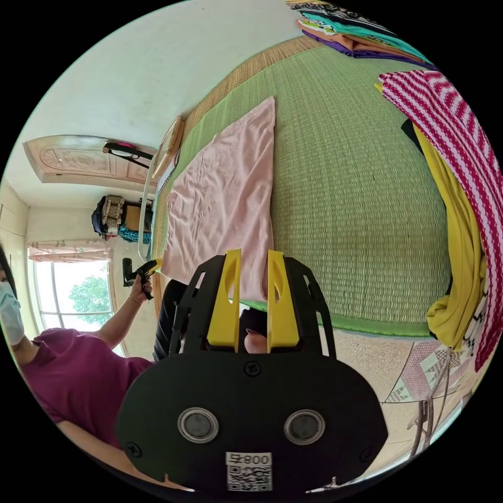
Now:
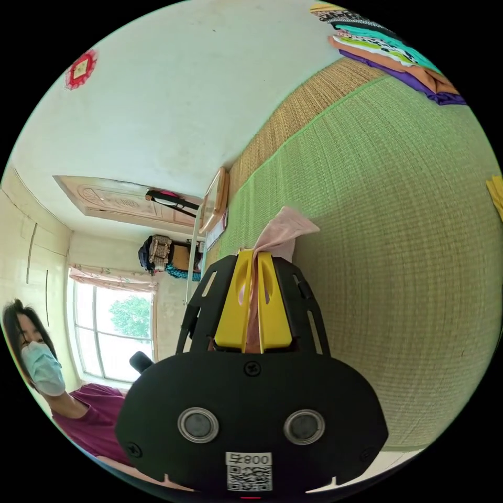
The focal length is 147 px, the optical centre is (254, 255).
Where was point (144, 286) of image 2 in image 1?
[99, 254]
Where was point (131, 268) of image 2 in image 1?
[85, 236]
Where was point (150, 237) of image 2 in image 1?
[103, 198]
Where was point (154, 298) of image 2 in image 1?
[109, 266]
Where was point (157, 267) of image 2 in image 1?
[110, 229]
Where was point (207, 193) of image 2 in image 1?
[162, 142]
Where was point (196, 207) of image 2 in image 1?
[150, 157]
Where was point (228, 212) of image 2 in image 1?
[179, 151]
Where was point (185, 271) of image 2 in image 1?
[137, 232]
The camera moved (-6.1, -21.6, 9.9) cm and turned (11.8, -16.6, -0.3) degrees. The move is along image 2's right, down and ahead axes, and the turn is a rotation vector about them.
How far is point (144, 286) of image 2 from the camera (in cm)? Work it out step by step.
Same point in image 1: (99, 254)
Lens distortion: too large to triangulate
Estimated depth ≈ 257.6 cm
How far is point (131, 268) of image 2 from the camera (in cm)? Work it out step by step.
Same point in image 1: (85, 236)
Lens distortion: too large to triangulate
Estimated depth ≈ 246.8 cm
